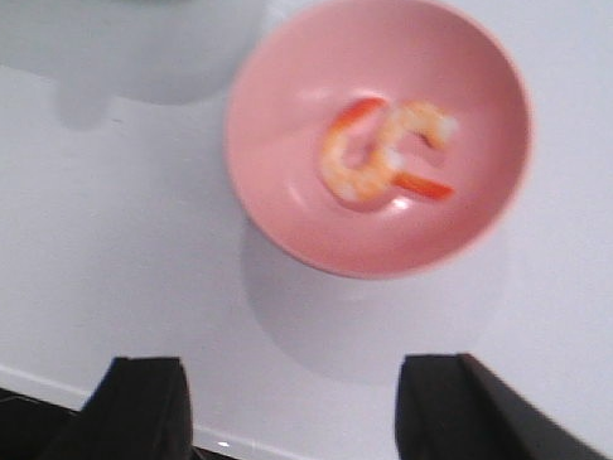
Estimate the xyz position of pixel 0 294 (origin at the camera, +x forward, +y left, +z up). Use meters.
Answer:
(0.310, 0.155, -0.033)

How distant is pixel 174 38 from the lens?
0.346 metres

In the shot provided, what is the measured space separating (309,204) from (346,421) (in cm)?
10.9

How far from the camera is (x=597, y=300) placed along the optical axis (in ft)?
1.065

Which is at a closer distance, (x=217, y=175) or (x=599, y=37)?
(x=217, y=175)

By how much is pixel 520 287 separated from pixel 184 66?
0.704 ft

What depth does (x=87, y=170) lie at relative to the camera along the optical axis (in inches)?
12.84

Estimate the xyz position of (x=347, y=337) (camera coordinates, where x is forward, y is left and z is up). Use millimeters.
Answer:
(316, -21, -54)

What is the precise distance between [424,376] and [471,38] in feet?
0.735

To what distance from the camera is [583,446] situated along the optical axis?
84mm

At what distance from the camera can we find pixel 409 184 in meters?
0.315

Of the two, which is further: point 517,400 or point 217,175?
point 217,175

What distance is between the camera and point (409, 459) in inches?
4.14

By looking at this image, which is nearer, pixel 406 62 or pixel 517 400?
pixel 517 400

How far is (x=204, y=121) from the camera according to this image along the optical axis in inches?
13.25

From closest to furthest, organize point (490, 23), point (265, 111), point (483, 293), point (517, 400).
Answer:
point (517, 400) → point (265, 111) → point (483, 293) → point (490, 23)

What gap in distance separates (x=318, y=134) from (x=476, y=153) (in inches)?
3.09

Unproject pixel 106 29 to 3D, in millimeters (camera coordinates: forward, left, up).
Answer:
(344, 111, 112)

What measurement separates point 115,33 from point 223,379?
19.9 cm

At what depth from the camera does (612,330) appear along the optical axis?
1.056ft

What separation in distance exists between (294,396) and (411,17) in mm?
191

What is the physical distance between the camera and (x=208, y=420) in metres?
0.304

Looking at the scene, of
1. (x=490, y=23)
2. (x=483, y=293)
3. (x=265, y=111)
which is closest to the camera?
(x=265, y=111)
